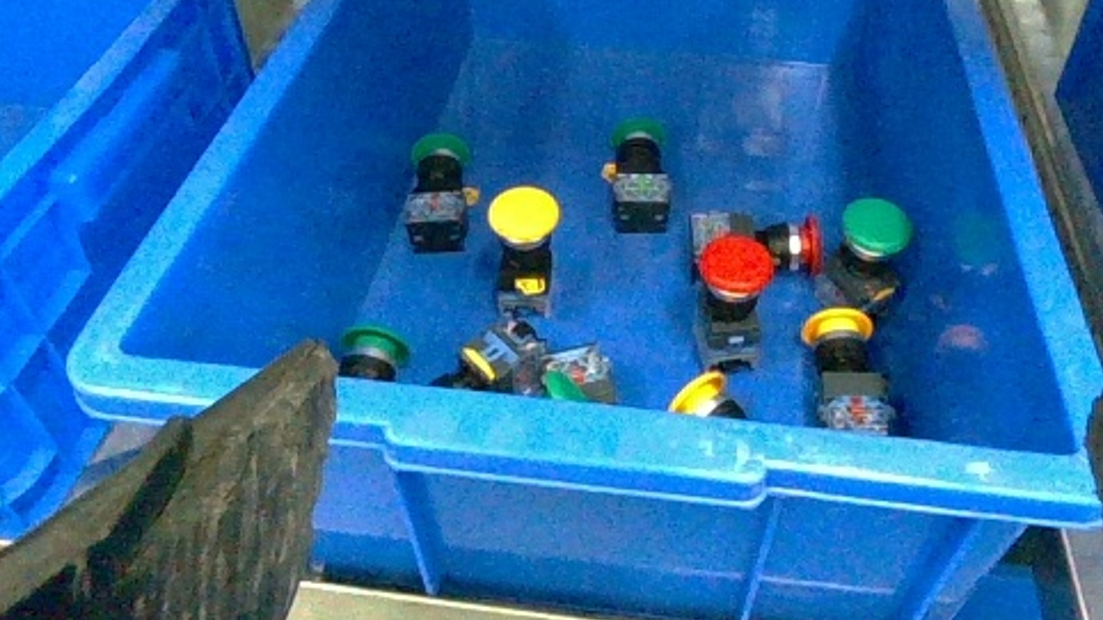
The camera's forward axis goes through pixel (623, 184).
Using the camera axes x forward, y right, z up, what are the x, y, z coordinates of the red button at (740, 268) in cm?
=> (49.3, 6.2, -4.5)
